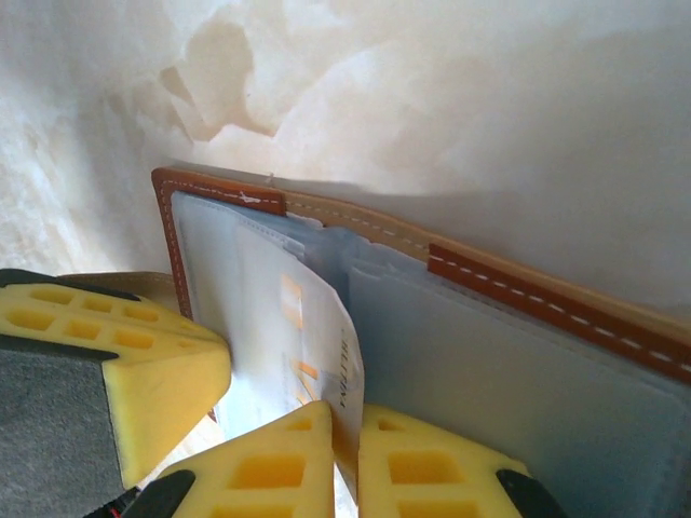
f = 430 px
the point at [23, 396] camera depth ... 9.1 centimetres.
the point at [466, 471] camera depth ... 6.4 centimetres.
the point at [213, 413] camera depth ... 17.5 centimetres.
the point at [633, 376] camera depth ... 6.3 centimetres.
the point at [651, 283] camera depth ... 6.3 centimetres.
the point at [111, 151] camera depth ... 15.5 centimetres.
